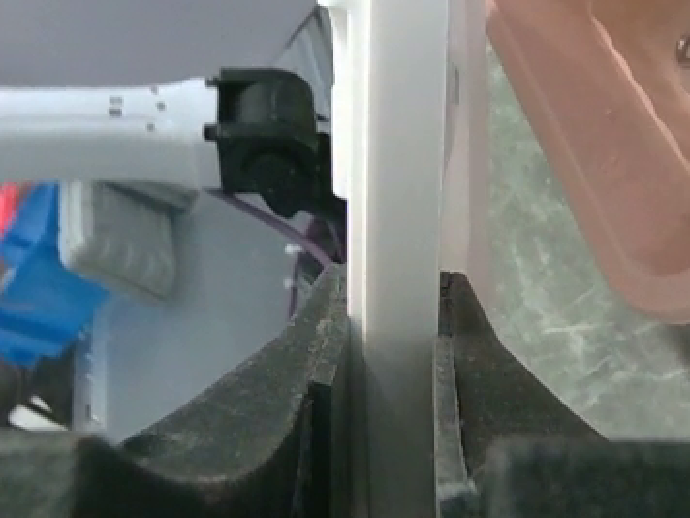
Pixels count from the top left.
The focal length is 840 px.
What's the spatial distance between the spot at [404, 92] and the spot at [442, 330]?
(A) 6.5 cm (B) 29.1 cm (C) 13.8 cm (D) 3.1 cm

D

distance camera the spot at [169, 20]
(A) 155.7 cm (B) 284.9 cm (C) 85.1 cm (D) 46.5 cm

C

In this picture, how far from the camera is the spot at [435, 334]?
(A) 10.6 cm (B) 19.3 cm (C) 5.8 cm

A

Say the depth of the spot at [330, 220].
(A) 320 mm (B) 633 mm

B

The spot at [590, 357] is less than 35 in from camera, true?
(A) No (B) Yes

B

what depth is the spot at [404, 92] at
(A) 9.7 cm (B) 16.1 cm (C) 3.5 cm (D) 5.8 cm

A

